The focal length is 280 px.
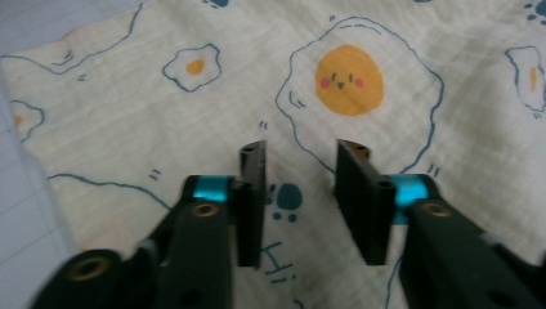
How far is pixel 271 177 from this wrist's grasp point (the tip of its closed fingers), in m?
0.010

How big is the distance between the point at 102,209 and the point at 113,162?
0.020 metres

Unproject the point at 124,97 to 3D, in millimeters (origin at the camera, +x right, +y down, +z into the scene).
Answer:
(-72, -27, 135)

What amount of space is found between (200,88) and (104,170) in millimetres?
56

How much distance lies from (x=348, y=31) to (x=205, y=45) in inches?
2.99

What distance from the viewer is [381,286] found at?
0.312 ft

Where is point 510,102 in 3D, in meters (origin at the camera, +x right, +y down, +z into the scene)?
(0.108, -0.023, 0.126)

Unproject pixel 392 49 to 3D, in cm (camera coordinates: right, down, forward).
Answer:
(6.1, -5.3, 14.2)

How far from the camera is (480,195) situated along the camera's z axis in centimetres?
10.8

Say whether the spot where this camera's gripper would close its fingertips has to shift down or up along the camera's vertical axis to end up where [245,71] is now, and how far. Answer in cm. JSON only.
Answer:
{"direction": "up", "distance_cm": 4.7}

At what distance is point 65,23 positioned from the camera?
6.24 inches

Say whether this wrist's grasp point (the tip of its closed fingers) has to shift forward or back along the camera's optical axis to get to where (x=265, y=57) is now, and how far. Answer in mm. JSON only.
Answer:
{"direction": "forward", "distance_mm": 30}

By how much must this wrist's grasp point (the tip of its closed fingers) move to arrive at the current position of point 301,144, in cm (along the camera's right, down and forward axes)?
(0.4, -1.0, 0.8)

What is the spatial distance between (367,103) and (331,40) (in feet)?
0.138

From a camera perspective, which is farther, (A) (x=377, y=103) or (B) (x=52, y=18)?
(B) (x=52, y=18)

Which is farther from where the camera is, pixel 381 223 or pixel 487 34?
pixel 487 34

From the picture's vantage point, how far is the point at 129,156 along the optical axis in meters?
0.121

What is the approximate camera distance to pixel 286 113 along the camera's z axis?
0.127 m

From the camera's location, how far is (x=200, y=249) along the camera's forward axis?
55 millimetres

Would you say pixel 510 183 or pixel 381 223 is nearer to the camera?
pixel 381 223

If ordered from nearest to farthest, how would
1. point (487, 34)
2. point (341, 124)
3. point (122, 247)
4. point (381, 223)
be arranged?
point (381, 223), point (122, 247), point (341, 124), point (487, 34)

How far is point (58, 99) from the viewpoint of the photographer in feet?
0.444

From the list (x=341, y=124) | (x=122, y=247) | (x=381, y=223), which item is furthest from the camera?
(x=341, y=124)

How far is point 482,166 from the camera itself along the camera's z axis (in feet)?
0.372

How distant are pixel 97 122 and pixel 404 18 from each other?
166 mm

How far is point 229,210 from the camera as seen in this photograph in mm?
75

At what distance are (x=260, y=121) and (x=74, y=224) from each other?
3.38 inches
